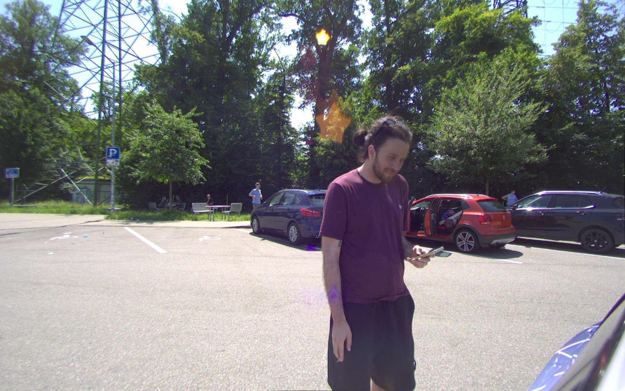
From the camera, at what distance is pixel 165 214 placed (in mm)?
18200

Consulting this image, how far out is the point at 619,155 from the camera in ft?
68.9

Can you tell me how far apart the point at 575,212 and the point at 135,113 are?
3023 centimetres

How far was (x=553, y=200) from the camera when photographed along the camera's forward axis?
924cm

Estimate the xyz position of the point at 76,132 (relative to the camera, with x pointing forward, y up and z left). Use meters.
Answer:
(61.91, 10.88, 44.52)

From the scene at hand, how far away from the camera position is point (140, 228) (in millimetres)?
12918

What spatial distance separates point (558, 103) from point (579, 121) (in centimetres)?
236

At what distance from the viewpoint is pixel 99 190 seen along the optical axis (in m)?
37.3

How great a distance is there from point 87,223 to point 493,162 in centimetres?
2102

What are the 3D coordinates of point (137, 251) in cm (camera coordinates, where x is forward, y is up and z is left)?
(782, -140, 412)

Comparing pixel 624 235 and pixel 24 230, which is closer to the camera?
pixel 624 235

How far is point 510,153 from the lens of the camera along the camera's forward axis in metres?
15.9

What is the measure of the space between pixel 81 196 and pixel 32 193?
6.41m

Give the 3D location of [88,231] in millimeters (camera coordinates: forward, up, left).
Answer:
(12028, -1409, 8176)

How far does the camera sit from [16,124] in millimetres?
26977

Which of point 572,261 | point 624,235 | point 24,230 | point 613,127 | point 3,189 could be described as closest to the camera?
point 572,261

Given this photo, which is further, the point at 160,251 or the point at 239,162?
the point at 239,162

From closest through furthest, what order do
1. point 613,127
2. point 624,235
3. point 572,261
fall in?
point 572,261 < point 624,235 < point 613,127

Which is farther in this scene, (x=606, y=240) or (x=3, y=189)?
(x=3, y=189)

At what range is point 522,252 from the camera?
8147 millimetres

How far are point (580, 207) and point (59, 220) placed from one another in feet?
68.0

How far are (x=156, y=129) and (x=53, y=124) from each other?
102 feet

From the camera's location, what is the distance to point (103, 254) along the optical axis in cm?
748
